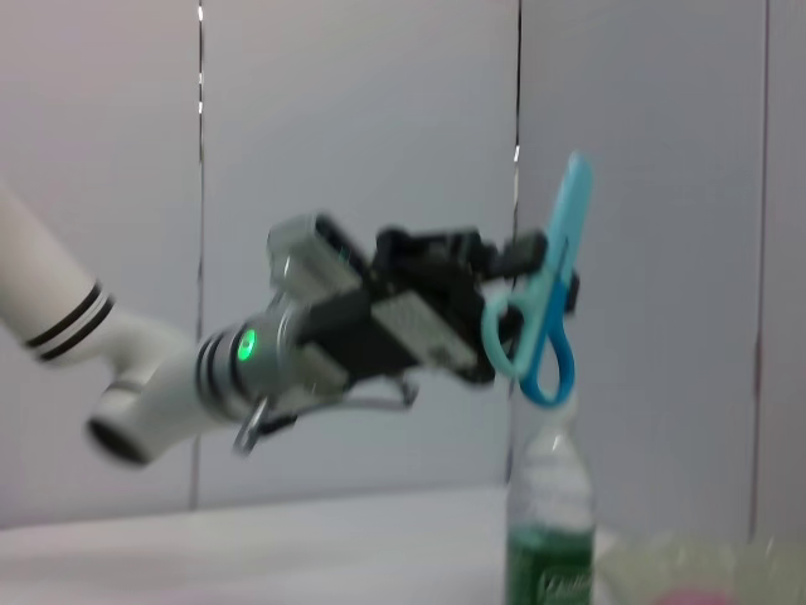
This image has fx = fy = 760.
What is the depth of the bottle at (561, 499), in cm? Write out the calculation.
Actual span ≈ 5.6 cm
Edges: (508, 498), (592, 500)
Span in pixels = sqrt((592 - 508)^2 + (500 - 498)^2) = 84 px
Depth = focal length * actual span / span in pixels = 760 * 5.6 / 84 = 50.7 cm
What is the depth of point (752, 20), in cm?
65.5
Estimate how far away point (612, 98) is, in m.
0.831
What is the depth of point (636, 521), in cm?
79.3
